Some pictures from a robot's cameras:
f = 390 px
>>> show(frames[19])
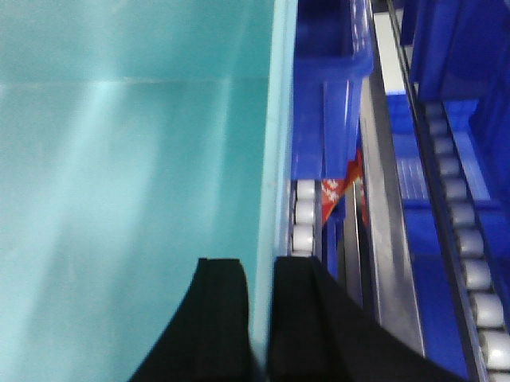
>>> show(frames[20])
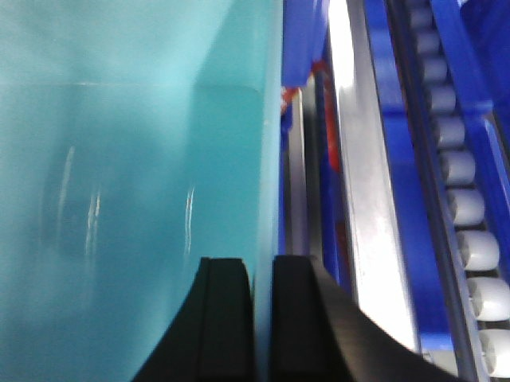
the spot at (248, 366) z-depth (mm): 71
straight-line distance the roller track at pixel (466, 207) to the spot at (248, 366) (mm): 296
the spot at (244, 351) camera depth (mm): 75
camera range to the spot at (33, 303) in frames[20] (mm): 222
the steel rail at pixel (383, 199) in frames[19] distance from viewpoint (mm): 460
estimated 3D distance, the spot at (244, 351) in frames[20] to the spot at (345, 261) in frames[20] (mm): 217
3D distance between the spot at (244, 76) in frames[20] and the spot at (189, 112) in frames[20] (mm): 43
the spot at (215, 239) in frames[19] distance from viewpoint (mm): 206
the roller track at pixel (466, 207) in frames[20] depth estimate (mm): 314
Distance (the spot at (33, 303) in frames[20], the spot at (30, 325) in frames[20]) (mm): 14
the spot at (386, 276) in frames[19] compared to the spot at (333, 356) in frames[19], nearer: spot at (333, 356) in frames[19]
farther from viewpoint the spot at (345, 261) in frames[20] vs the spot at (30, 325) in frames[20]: spot at (345, 261) in frames[20]
